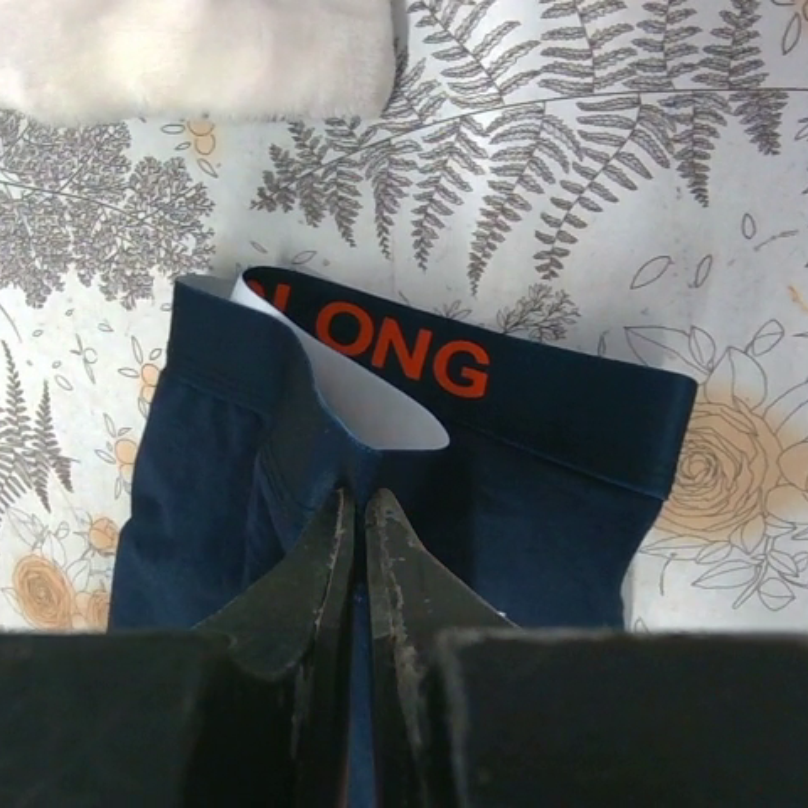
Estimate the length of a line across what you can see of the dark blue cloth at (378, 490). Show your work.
Actual span: about 17.0 cm
Endpoints: (144, 437), (634, 548)
Span in pixels = sqrt((634 - 144)^2 + (548 - 437)^2) = 502 px
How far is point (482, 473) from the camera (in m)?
0.22
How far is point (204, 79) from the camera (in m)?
0.18
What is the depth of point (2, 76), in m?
0.18
